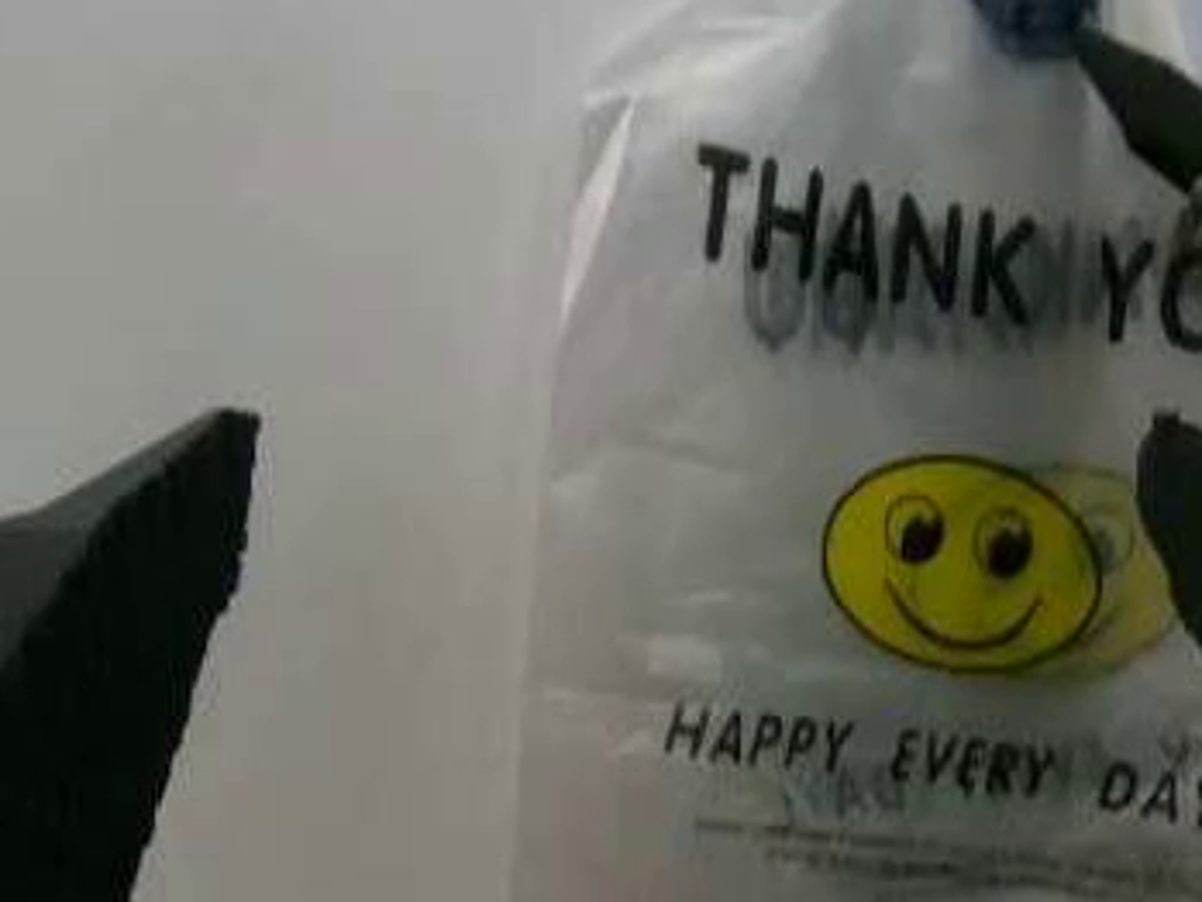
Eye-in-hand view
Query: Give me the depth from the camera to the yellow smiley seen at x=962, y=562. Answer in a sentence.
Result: The depth is 416 millimeters.
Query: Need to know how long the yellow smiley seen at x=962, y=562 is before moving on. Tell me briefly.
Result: 106 millimeters end to end.
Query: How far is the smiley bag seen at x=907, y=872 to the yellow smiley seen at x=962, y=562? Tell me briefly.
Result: approx 88 millimeters
